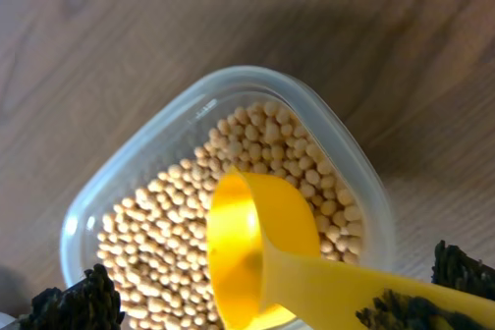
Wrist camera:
How far in front of the tool tip does the bowl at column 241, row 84 sit along the approach axis, ignoring sideways offset? Roughly is fine. 7 centimetres.
Is the robot's tool lined up with the bowl, allowing 2.5 centimetres of error? Yes or no? No.
